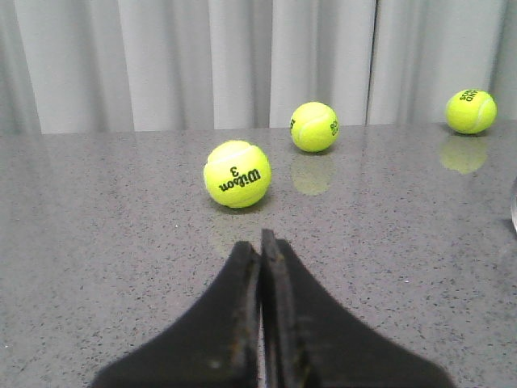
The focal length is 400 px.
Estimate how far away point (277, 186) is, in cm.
47.1
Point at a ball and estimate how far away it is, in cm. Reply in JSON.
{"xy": [237, 169], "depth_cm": 39.1}
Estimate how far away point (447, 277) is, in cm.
30.4
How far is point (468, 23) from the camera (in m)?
0.62
